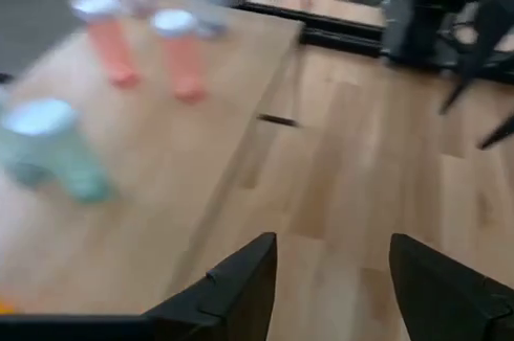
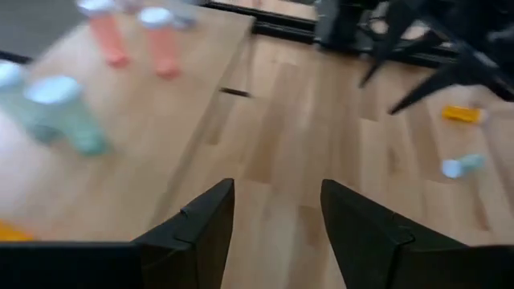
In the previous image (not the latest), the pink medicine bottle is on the left.
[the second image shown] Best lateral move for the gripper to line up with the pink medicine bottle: left.
